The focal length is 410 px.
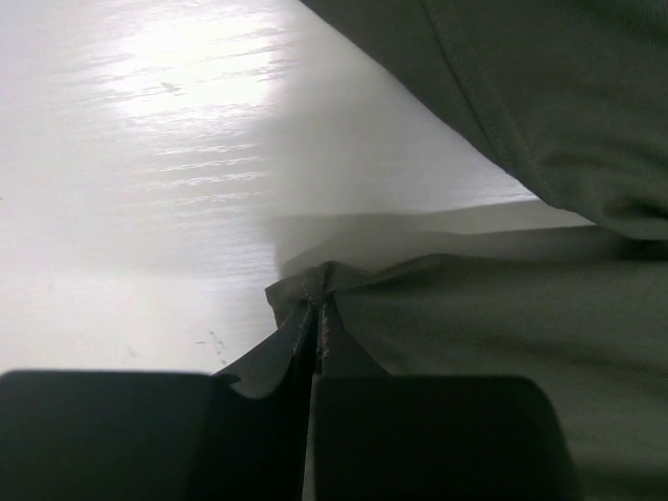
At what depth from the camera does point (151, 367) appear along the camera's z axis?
7.34 inches

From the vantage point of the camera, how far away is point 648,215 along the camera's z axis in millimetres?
132

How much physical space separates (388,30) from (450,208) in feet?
0.209

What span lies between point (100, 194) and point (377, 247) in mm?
102

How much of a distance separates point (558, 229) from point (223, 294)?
132 mm

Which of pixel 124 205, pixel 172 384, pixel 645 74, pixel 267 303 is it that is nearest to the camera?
pixel 172 384

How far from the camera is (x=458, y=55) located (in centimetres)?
11.5

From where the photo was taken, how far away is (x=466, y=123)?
0.411ft

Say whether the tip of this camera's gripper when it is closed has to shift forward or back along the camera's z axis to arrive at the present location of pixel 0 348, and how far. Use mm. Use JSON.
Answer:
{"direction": "forward", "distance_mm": 31}

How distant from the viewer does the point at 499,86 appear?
119 mm

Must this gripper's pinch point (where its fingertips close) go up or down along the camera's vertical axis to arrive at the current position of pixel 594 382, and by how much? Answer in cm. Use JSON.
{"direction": "down", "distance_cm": 3.5}

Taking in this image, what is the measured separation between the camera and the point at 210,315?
0.172 meters

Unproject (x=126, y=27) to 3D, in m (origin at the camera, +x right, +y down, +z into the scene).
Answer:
(-0.061, -0.067, 0.120)

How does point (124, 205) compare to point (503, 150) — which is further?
point (124, 205)

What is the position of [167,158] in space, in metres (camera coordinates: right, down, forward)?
(-0.057, -0.033, 0.139)

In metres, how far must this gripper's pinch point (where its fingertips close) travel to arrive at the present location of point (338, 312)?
0.029

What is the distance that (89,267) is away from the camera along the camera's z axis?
0.160 m

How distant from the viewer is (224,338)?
0.178 m

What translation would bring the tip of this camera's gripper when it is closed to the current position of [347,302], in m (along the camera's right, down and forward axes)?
(0.011, 0.002, 0.007)

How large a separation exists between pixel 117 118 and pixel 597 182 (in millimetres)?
155

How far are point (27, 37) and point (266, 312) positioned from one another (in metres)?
0.120

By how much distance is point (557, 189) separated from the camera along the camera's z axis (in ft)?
0.432

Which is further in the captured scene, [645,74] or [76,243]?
[76,243]

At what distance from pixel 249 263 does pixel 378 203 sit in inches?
2.15

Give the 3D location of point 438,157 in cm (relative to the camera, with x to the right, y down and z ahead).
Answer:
(3.6, -3.3, 14.0)

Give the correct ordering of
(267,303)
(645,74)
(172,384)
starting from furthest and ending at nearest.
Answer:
(267,303), (645,74), (172,384)

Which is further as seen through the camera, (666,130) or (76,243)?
(76,243)
